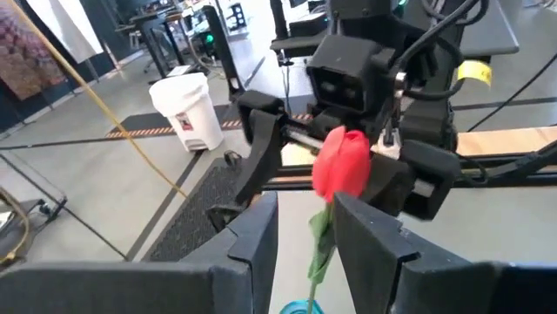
depth reading for the stem at [321, 253] (centimetres): 16.5
z offset the spot at pixel [180, 30] from the spot at pixel [526, 192] (centimetres): 353.3
the spot at pixel [419, 127] vs the spot at pixel [244, 60] closest: spot at pixel [419, 127]
depth excess of the spot at pixel [26, 153] over the spot at pixel [336, 176] (centimetres): 324.3
measured depth of the spot at pixel [178, 296] (centimetres): 3.5
